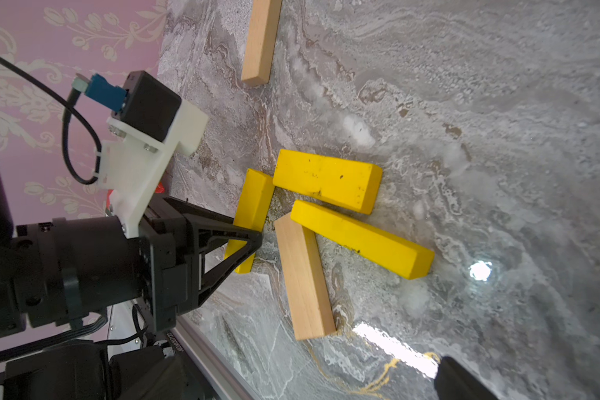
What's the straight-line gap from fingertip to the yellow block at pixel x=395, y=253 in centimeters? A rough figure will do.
about 7 cm
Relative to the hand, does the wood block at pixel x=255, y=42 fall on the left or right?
left
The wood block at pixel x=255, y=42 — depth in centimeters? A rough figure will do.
about 26 cm
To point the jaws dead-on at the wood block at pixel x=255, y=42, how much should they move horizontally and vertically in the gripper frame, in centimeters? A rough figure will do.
left by 5 cm; up by 12 cm
